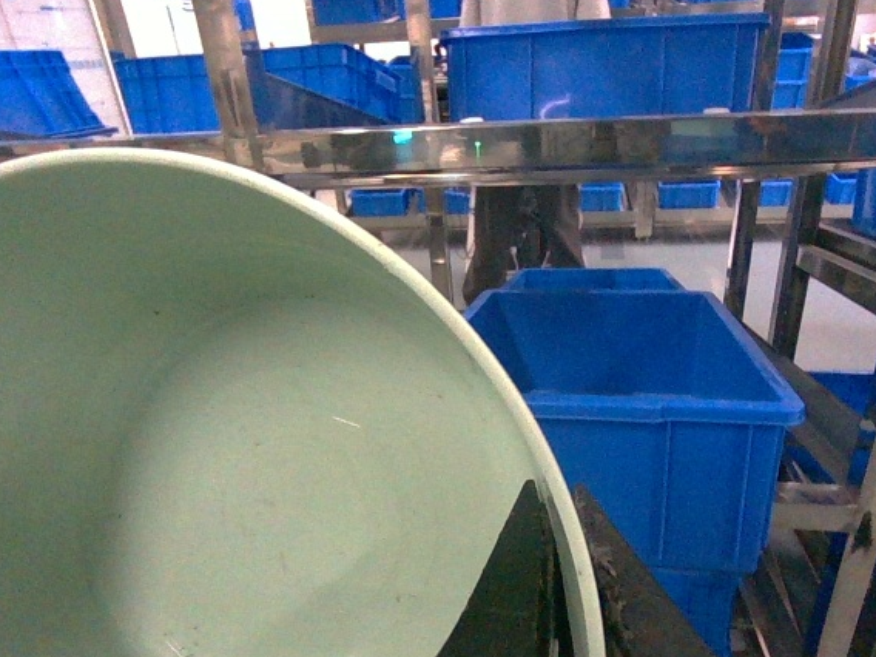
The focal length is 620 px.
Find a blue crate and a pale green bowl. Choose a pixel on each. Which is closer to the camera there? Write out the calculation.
Blue crate: at (659, 65), depth ≈ 89.6 cm
Pale green bowl: at (264, 455), depth ≈ 11.8 cm
Compare the depths: 11.8 < 89.6
Closer: pale green bowl
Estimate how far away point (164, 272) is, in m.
0.100
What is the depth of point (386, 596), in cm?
11.5
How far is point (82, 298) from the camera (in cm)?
10.2
